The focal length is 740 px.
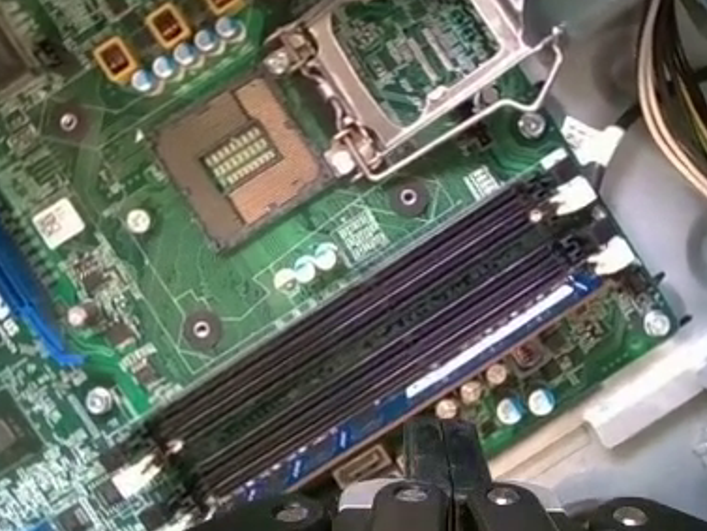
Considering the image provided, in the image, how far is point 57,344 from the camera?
0.716 feet

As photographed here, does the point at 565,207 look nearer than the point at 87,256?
Yes

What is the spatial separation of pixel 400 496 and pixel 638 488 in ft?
0.52

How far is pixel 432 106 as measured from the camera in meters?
0.21

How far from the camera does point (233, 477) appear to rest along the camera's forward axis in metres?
0.23

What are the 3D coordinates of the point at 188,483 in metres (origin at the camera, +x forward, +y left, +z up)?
(0.226, 0.049, -0.064)

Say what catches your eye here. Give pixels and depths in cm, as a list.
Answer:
- socket (240, 156): 22.4 cm
- motherboard (72, 130): 22.6 cm

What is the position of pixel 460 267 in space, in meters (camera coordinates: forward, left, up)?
(0.220, -0.032, 0.000)

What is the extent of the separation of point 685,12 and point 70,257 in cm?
20.6

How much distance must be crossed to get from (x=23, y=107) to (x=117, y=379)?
0.09 metres

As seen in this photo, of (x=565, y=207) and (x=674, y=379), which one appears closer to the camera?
(x=565, y=207)

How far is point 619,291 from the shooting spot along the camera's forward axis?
0.22 metres

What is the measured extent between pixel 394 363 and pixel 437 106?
0.252 feet

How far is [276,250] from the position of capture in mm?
227

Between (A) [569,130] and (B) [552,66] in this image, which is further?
(A) [569,130]

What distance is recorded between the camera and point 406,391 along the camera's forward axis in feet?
0.67

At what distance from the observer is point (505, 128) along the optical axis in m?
0.22

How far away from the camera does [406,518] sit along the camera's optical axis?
108 millimetres
